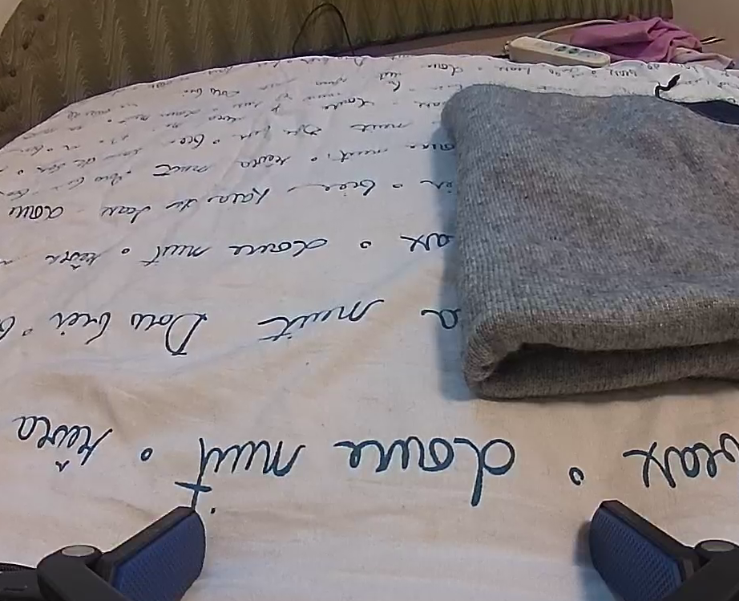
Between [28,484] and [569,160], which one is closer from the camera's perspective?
[28,484]

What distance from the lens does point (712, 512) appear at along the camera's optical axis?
13.2cm

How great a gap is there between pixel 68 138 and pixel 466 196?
0.49 meters

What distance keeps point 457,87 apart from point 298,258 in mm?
355

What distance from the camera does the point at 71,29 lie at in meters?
0.79

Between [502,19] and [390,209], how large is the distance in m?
1.25

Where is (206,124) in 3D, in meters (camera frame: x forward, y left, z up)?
(0.508, 0.144, 0.158)

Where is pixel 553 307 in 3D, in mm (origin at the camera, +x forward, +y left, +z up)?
(164, -51, -1)

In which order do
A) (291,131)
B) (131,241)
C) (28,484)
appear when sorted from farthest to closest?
(291,131), (131,241), (28,484)

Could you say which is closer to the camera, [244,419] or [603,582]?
[603,582]

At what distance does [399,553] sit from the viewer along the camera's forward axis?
13.5cm

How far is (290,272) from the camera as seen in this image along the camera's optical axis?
0.836 ft

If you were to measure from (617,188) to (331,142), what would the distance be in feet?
0.76

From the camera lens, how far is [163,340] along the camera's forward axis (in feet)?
0.72

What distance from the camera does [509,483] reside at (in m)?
0.15

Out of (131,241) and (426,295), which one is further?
(131,241)

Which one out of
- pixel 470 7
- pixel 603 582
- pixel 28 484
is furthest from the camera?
pixel 470 7

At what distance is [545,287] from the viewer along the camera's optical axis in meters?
0.17

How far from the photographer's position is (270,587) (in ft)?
0.42

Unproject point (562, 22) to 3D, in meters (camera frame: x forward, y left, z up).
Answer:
(1.462, -0.508, 0.768)

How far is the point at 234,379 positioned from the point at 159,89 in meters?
0.60

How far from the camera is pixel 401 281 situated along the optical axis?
0.762 feet

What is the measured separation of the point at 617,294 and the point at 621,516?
0.07 meters
